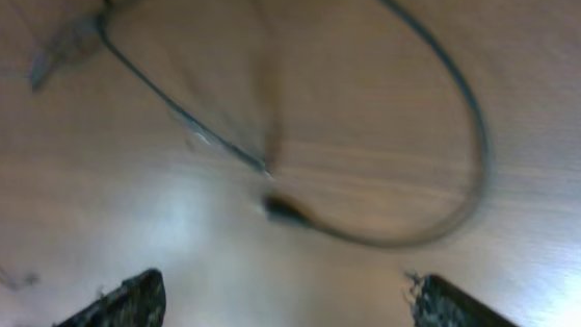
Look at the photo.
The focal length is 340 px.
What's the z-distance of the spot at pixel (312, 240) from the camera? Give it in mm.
About 263 mm.

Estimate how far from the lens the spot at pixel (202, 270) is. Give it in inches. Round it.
It's roughly 13 in from the lens.

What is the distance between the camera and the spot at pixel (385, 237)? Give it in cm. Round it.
I'd say 24 cm.

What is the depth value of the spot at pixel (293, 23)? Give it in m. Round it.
Looks like 0.22 m.

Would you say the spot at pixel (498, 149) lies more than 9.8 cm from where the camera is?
Yes

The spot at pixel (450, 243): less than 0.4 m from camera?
Yes

